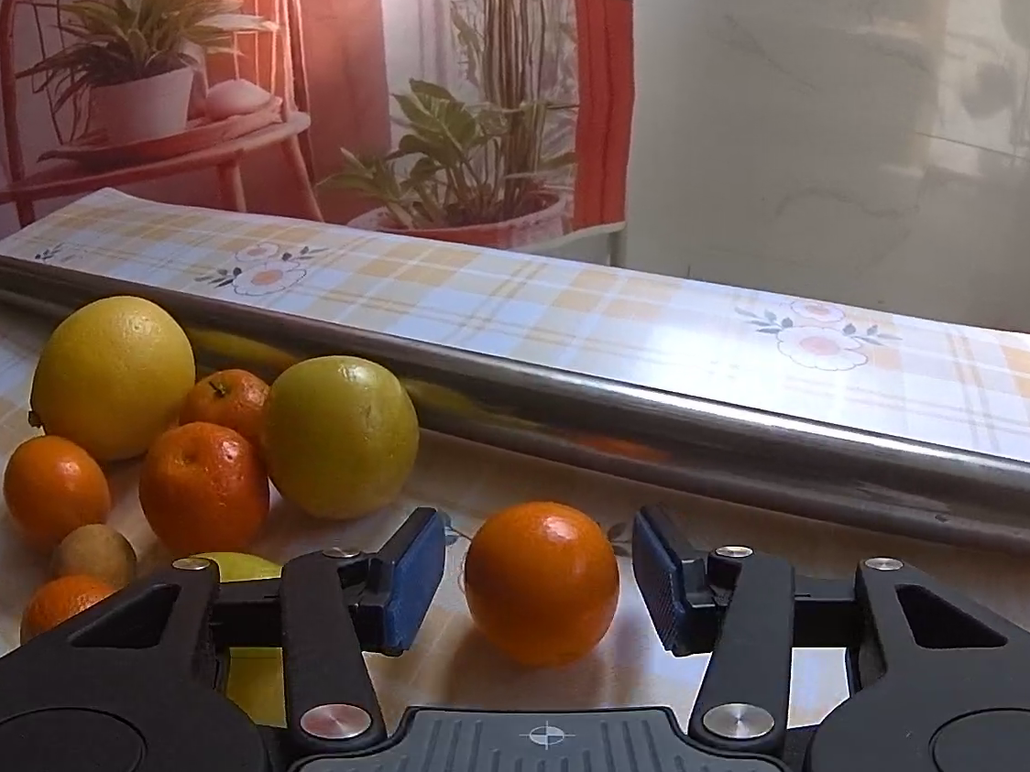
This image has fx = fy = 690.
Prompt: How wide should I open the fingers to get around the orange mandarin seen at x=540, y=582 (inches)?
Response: 1.3

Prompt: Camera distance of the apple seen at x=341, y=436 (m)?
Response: 0.173

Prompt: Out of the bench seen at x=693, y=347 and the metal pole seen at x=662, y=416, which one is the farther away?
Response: bench

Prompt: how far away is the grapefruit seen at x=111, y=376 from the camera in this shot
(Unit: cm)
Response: 18.7

